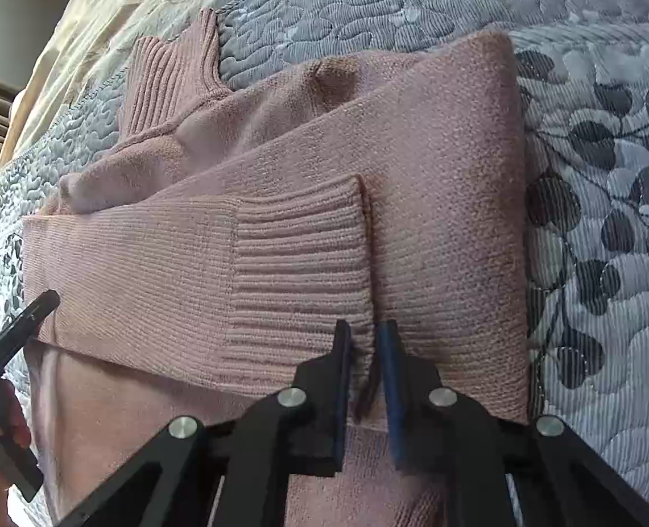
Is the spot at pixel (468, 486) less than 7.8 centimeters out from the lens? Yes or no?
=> Yes
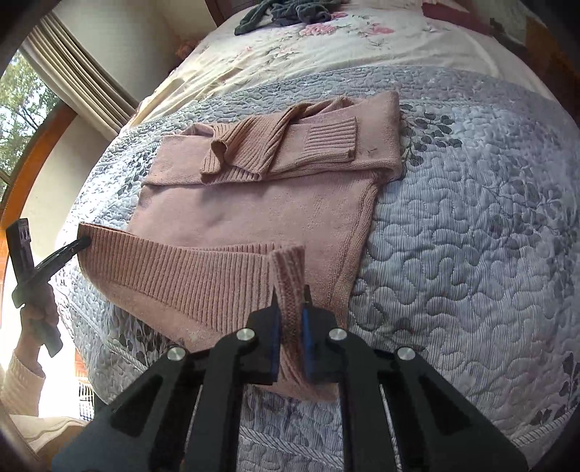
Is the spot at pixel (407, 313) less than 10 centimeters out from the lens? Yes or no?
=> No
